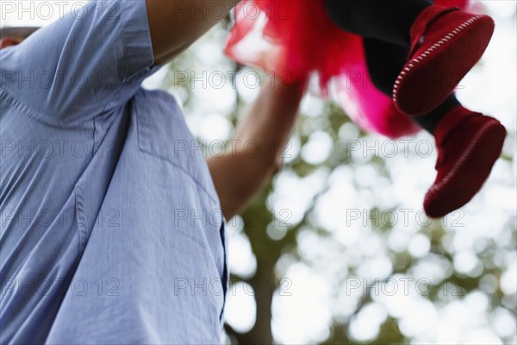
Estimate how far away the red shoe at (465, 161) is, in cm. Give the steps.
Edge pixels: (475, 112), (436, 218)
Real size across the line of sight ≈ 13.0 cm
Apparent size = √((475 - 436)² + (218 - 112)²) = 113 px
Focal length ≈ 2290 px
Distance from the camera = focal length · real size / apparent size = 2290 · 13.0 / 113 = 263.5 cm
